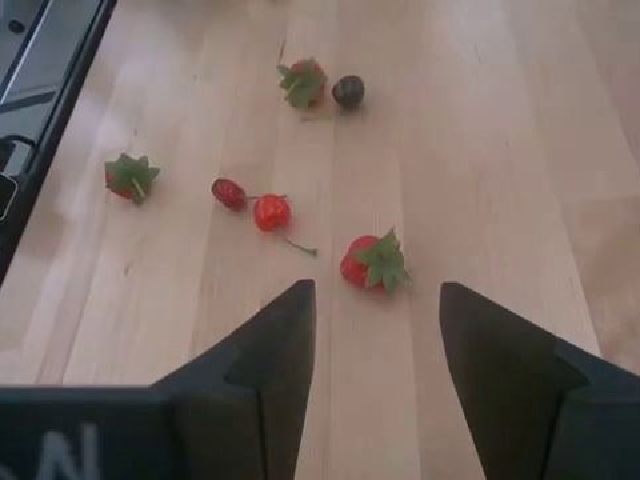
[INFO] closest between point (284,378) and point (12,291): point (284,378)
[INFO] point (327,114) → point (12,291) length: 29cm
[INFO] range to point (324,103): 34cm
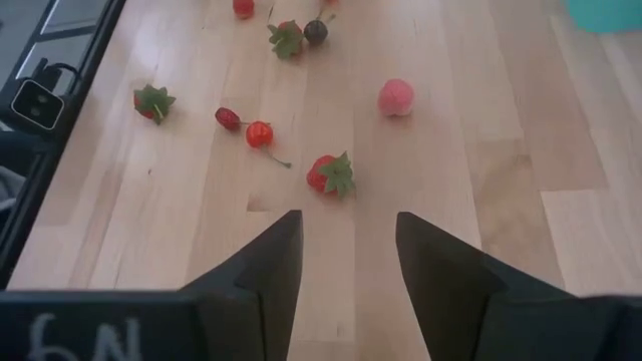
[INFO] closest between point (182,220) and point (547,184): point (547,184)
[INFO] point (609,81) → point (281,168) length: 29cm
[INFO] range to point (367,328): 23cm
